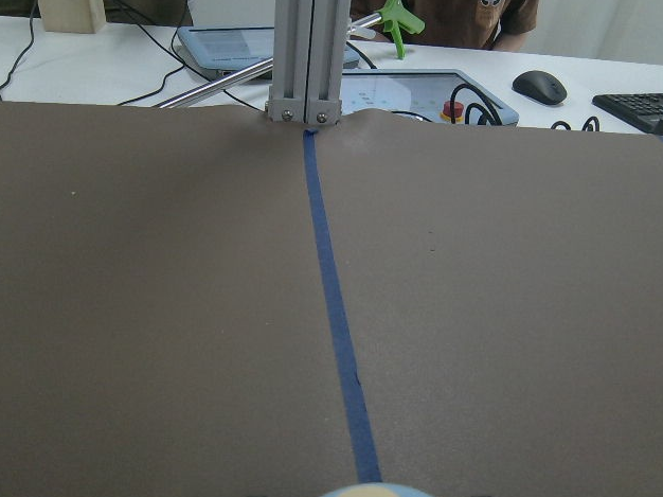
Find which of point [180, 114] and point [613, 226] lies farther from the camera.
Point [180, 114]
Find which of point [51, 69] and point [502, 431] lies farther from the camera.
Point [51, 69]
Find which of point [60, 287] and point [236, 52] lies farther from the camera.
Point [236, 52]
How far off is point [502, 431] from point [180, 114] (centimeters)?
About 38.4 centimetres
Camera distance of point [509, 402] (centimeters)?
About 24.1 centimetres
